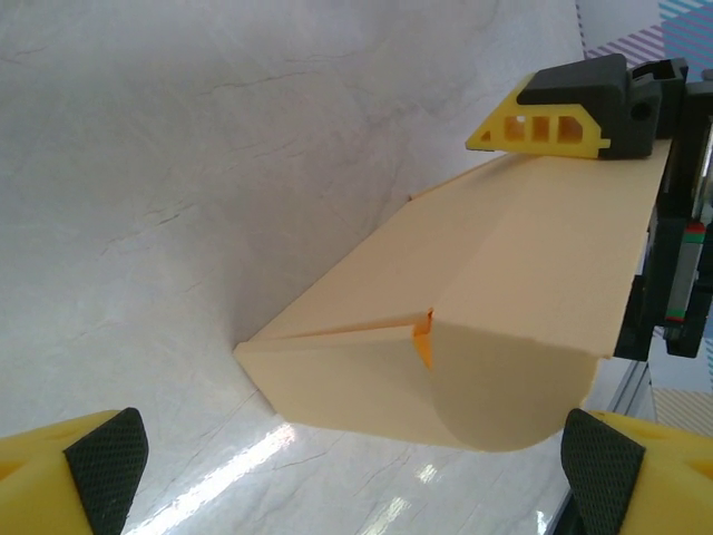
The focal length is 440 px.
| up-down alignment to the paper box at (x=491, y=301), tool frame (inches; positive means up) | +0.6 |
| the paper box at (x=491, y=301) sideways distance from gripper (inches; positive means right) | +1.4 |
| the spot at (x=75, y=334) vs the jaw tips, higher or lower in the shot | higher |
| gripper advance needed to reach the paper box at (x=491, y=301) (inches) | 1.1 |
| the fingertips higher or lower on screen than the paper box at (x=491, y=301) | lower |
